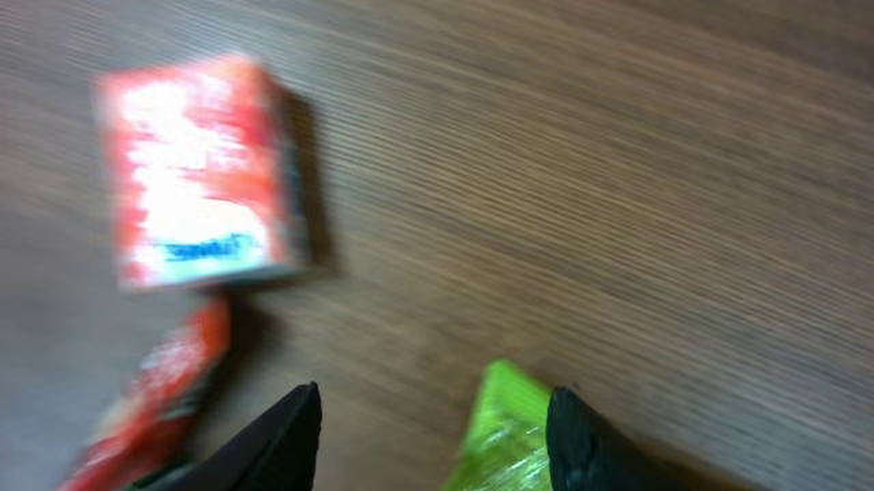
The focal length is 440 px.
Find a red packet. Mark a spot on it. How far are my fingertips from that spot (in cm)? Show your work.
Where the fingertips would meet: at (432, 406), depth ~ 9.5 cm
Red packet: at (195, 143), depth ~ 14.0 cm
Forward = object depth - fingertip depth = 14.0 - 9.5 = 4.5 cm
Right of the fingertips ~ -7.5 cm
Down from the fingertips ~ -6.7 cm
Total distance = sqrt(forward**2 + right**2 + down**2) = sqrt(4.5**2 + (-7.5)**2 + (-6.7)**2) = 11.0 cm
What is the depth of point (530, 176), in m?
0.160
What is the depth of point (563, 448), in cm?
8.2
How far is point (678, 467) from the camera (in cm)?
14.8
